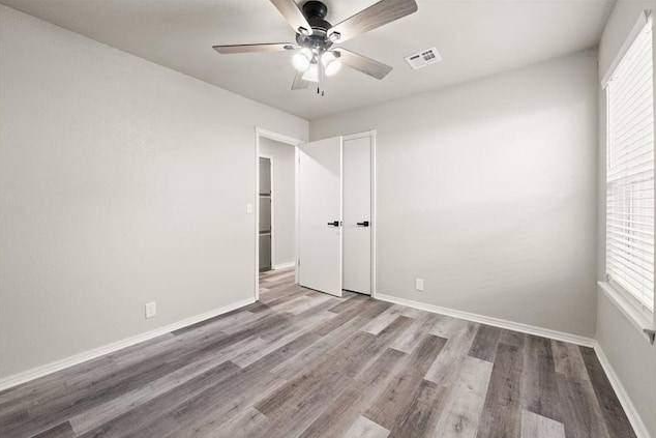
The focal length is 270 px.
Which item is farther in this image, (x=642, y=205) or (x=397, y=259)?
(x=397, y=259)

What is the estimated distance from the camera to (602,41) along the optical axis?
2072 millimetres

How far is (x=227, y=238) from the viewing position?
309cm

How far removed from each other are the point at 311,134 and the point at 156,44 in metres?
2.32

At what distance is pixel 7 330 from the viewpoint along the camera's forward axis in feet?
5.93

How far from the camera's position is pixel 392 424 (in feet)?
4.88

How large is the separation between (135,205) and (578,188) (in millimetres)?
3835

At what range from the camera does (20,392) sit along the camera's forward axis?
1.75 m

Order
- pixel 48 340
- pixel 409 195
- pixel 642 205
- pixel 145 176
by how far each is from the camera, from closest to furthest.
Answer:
pixel 642 205 → pixel 48 340 → pixel 145 176 → pixel 409 195

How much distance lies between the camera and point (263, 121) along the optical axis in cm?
348

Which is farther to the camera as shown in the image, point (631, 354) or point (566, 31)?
point (566, 31)

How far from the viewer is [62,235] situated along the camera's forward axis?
2.02 metres

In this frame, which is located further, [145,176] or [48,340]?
[145,176]

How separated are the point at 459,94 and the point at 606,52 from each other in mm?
1110

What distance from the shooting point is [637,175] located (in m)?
1.53

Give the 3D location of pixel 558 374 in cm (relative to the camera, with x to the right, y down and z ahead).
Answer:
(163, 110, 191)

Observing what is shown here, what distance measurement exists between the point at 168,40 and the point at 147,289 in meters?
2.10

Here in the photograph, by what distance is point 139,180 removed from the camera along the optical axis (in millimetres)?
2405

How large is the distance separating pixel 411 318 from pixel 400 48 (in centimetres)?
257

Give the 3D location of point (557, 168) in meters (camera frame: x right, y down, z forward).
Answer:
(2.02, -0.45, 2.39)

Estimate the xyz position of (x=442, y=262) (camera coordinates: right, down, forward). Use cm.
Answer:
(127, 48, 302)

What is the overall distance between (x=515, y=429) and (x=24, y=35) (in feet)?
12.8

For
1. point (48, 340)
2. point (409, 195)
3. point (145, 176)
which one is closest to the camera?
point (48, 340)
